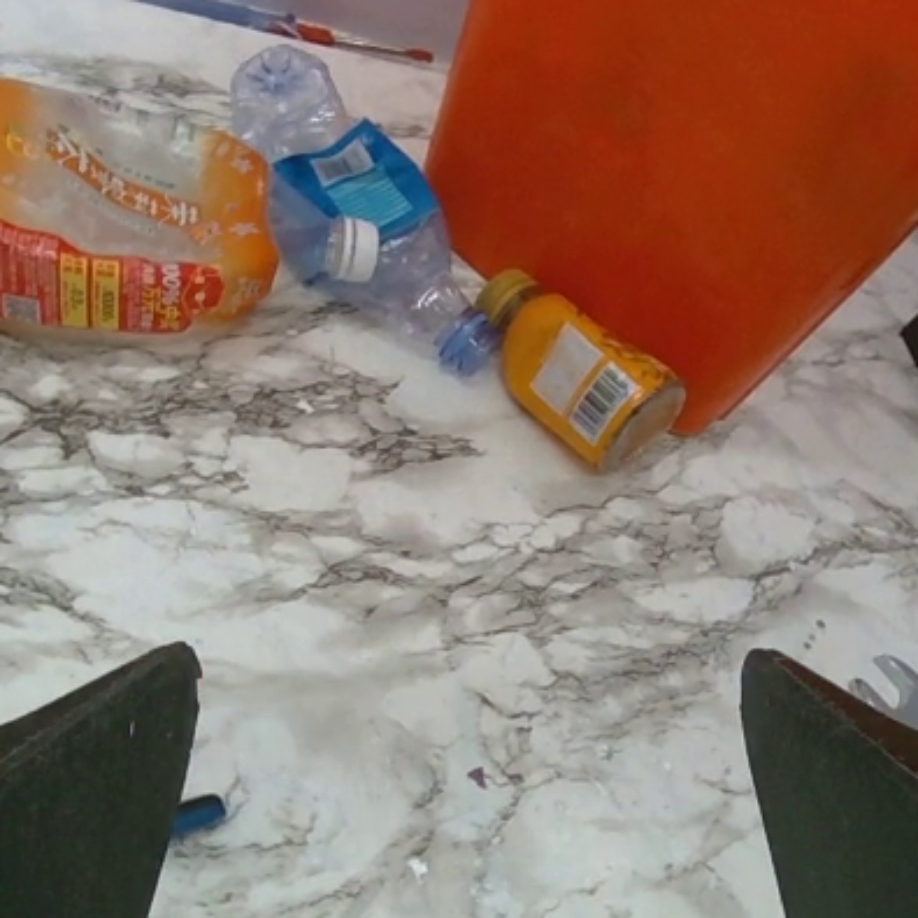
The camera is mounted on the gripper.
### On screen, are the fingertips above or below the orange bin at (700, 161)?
below

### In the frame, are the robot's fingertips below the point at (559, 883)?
no

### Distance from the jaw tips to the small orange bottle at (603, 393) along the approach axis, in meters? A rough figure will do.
0.27m

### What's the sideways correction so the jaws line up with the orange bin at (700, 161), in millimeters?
95mm right

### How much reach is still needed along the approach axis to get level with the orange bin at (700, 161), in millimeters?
326mm

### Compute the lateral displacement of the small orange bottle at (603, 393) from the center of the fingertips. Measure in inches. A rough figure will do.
2in right

